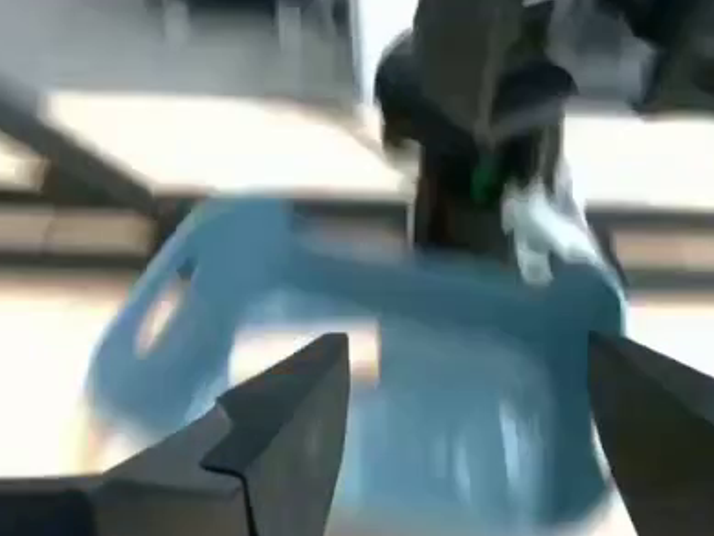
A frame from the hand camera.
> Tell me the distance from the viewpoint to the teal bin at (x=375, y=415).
292 mm
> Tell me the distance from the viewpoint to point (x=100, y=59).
2141 mm
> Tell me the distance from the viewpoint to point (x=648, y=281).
345 mm
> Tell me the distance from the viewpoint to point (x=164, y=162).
435 mm
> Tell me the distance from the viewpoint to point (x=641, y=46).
108 mm
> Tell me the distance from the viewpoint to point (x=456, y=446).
280 mm
